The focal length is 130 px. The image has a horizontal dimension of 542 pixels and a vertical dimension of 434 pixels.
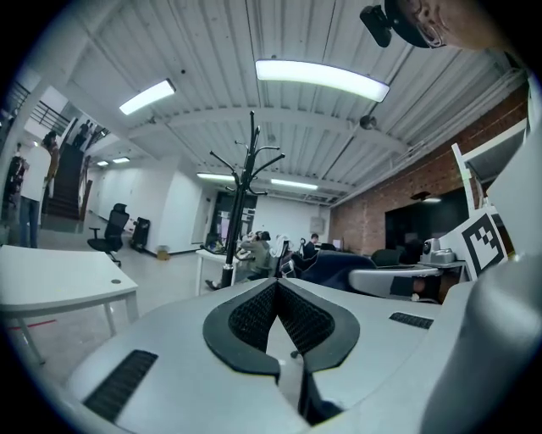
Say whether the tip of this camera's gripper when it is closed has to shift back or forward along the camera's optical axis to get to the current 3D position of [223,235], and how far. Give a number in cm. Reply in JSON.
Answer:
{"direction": "forward", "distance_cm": 189.9}

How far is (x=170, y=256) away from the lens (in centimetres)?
298.2

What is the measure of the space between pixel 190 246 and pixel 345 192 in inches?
215.21

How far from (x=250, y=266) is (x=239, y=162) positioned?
271.4 cm

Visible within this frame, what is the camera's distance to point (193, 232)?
401.7cm

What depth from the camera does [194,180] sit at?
3.77 m

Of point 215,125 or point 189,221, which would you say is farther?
point 189,221

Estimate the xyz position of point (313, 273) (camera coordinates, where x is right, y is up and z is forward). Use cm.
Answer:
(5.7, -8.1, 16.7)

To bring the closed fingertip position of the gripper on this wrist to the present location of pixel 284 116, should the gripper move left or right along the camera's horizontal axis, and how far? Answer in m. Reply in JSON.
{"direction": "right", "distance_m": 0.143}

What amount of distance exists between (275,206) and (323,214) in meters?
1.80

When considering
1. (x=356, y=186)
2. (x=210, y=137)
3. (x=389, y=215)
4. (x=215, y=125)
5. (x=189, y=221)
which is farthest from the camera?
(x=189, y=221)

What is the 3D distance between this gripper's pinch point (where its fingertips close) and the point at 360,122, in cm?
179.5

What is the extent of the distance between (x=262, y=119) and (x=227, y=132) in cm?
101.2

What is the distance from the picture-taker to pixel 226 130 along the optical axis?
2.10 metres

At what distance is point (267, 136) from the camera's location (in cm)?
217.8

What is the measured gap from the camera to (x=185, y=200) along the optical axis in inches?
136.92

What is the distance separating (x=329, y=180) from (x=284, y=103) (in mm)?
2535

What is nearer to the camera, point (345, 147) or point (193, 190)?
point (345, 147)

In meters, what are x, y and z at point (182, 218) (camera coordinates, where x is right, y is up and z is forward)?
(-2.779, -0.064, 3.445)

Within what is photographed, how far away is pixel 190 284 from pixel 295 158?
10.937 feet

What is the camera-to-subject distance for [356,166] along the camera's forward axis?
99.55 inches

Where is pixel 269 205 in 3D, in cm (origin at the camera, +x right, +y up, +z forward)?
(-13.1, 39.1, 467.9)

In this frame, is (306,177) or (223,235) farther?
(306,177)

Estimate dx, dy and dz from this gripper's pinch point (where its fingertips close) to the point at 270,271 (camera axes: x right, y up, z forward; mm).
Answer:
(-51, -828, 1824)

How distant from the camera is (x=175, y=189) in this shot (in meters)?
3.05

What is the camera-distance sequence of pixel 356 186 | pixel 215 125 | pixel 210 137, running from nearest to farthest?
pixel 215 125 < pixel 210 137 < pixel 356 186

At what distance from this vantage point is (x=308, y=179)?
3.48 meters
